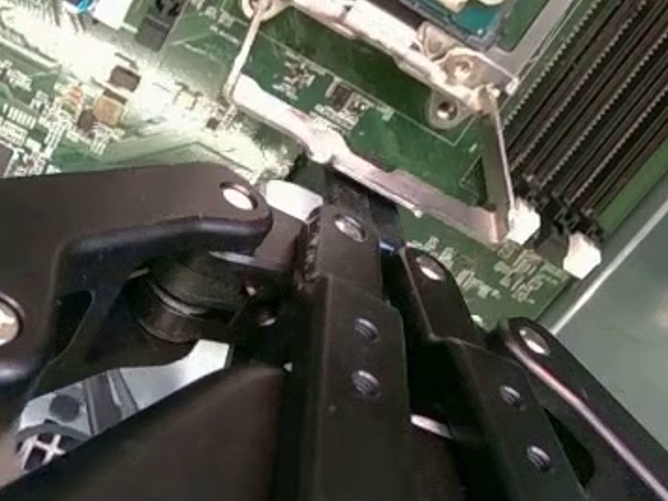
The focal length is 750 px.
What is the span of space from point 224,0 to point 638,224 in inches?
5.03

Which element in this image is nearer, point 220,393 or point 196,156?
point 220,393

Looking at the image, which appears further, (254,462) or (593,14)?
(593,14)

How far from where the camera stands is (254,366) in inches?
3.41

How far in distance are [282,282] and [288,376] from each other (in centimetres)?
3.3

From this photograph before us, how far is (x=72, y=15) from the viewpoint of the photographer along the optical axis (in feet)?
0.59

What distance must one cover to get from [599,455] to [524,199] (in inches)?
3.95

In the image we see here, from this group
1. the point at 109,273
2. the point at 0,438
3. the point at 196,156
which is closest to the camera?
the point at 0,438

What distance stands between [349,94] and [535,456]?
124mm

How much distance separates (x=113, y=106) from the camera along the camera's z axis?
0.19 m

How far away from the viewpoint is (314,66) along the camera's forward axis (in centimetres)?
19.0

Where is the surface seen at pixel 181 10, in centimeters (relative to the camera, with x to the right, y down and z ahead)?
(-3.7, -5.9, 17.8)

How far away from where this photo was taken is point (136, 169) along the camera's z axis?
10.6cm

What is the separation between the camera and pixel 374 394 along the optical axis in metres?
0.08

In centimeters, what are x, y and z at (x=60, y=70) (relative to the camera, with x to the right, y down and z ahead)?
(-7.1, -4.7, 18.7)

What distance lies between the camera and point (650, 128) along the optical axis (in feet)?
0.65

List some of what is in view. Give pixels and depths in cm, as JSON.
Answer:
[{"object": "cpu cover", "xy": [379, 8], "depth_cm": 17.7}, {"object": "thin lever", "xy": [505, 162], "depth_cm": 19.2}]

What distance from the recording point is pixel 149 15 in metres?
0.16
